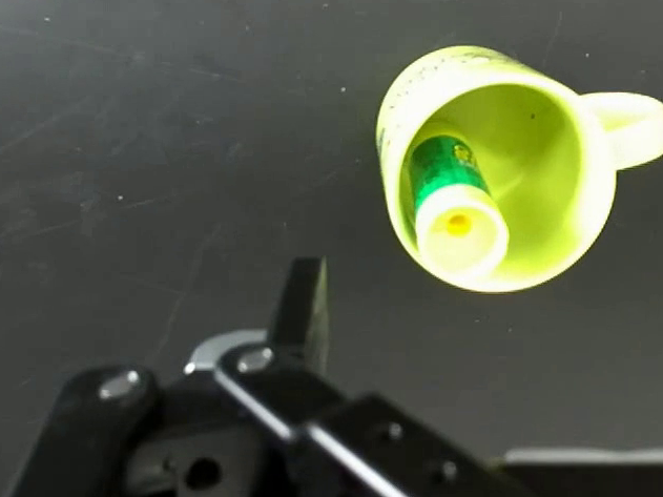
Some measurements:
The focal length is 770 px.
Input: How far from the camera would you say the spot at (95, 227) is?
Output: Roughly 0.391 meters.
Input: Quick one: the spot at (494, 257) nearer the lens than the mug at (541, 166)? Answer yes or no.
Output: Yes.
Input: The spot at (243, 184) vs the spot at (359, 469): is the first one nearer the camera? Answer yes or no.
Output: No.
Input: Camera distance of the spot at (118, 45)?
Output: Roughly 0.359 meters.
Input: Please tell me the depth of the spot at (456, 292) as seen from the camera.
Output: Roughly 0.405 meters.
Input: how about the spot at (188, 180), is it farther than 0.6 meters from the camera
Answer yes or no.
Output: No.
Input: What's the distance between the spot at (456, 292) and the mug at (541, 166)?
Output: Roughly 0.087 meters.
